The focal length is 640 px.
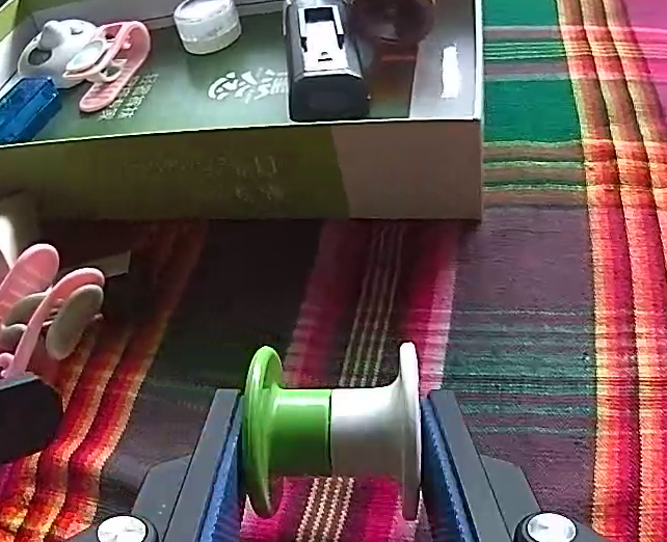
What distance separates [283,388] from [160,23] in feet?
0.79

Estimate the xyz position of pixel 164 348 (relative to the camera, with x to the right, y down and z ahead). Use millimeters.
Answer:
(-46, 21, 168)

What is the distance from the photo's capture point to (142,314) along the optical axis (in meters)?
0.18

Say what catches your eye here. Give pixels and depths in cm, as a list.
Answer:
- box [166, 187]: 18.5 cm
- green-and-white spool [332, 431]: 10.8 cm
- clip [31, 317]: 15.9 cm

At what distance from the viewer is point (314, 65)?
202mm

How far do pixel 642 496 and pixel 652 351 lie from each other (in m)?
0.04

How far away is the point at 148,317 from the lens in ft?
0.58

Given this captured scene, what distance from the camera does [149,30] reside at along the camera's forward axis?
29.2 centimetres

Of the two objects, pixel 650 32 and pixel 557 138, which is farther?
pixel 650 32

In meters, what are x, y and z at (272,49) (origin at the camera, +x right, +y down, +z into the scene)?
(-0.025, -0.092, 0.254)

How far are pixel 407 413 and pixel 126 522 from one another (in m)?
0.05

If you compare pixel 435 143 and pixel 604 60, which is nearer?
pixel 435 143

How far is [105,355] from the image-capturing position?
17.0 centimetres

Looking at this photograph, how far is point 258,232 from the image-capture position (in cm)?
19.0

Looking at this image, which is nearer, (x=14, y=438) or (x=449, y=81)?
(x=14, y=438)

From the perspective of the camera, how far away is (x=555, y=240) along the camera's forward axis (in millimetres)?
166

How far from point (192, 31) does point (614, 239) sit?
190mm

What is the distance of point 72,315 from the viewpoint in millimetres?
157
